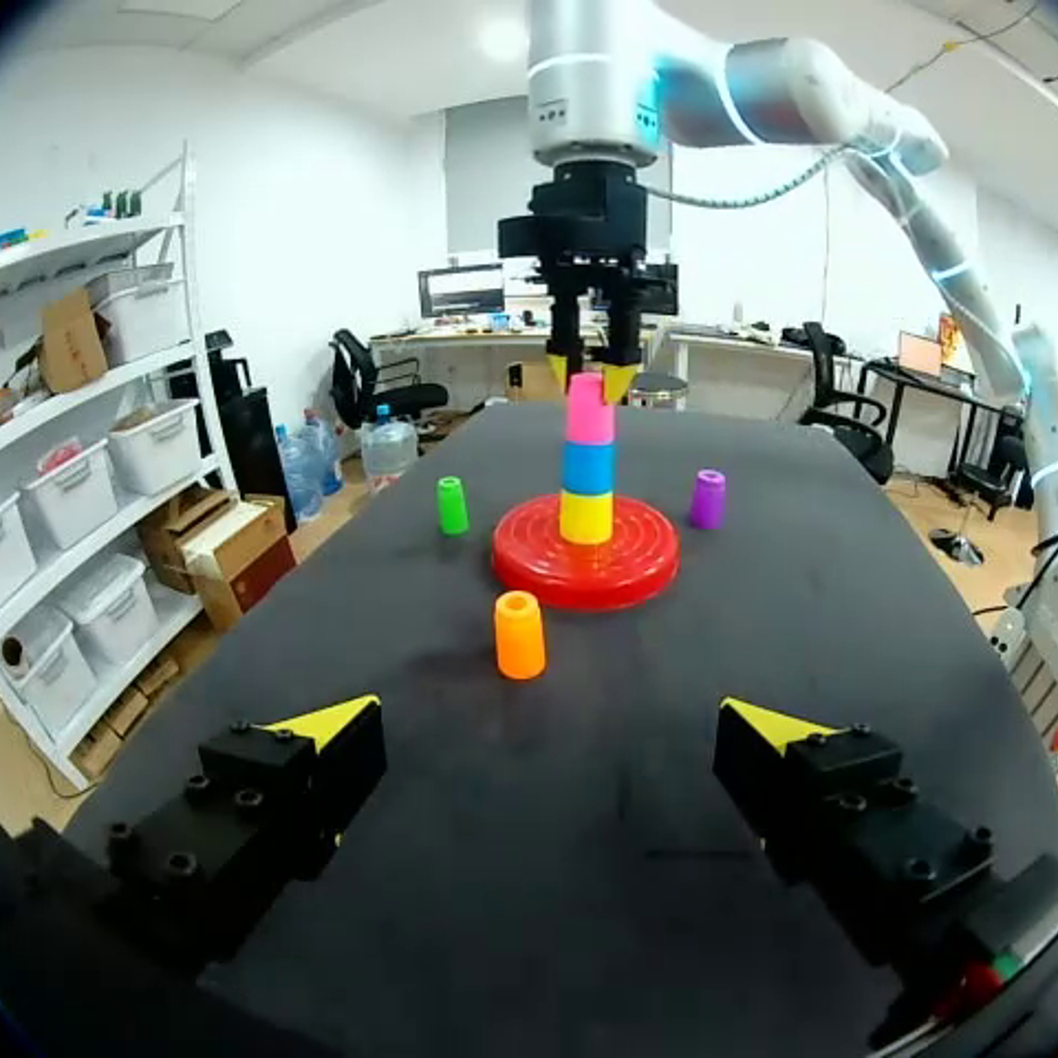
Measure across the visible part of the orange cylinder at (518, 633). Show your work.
Actual size ~ 5.8 cm
Edge pixels: (516, 591), (522, 677)
Size in pixels = sqrt((522 - 516)**2 + (677 - 591)**2) = 86 px
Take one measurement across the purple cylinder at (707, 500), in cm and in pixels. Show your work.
Actual size ~ 6.1 cm
Edge pixels: (707, 470), (707, 527)
Size in pixels = 527 - 470 = 57 px
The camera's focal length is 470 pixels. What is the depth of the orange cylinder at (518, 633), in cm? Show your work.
Depth = focal length * actual size / size in pixels = 470 * 5.8 / 86 = 31.7 cm
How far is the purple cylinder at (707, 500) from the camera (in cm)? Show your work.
Depth = focal length * actual size / size in pixels = 470 * 6.1 / 57 = 50.3 cm
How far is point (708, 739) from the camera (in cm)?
25.4
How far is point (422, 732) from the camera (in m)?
0.259
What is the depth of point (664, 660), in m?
0.317
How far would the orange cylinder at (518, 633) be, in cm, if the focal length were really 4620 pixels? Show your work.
Depth = focal length * actual size / size in pixels = 4620 * 5.8 / 86 = 311.6 cm
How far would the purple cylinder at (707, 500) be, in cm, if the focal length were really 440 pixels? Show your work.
Depth = focal length * actual size / size in pixels = 440 * 6.1 / 57 = 47.1 cm
